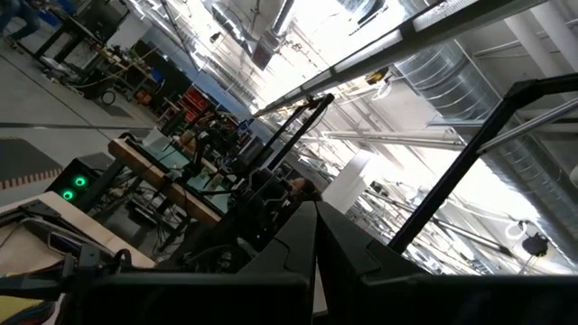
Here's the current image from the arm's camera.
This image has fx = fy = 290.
Q: From this vantage point, how far off is the point at (83, 236)?
A: 2.2ft
Q: How far is the point at (470, 96) from me, looking through this camera?
A: 8.0ft
Q: Compute the depth of the point at (132, 16) in camera coordinates.
A: 15.8ft
Q: Checking: how far is the point at (65, 151) from my camera right now?
A: 9.9ft
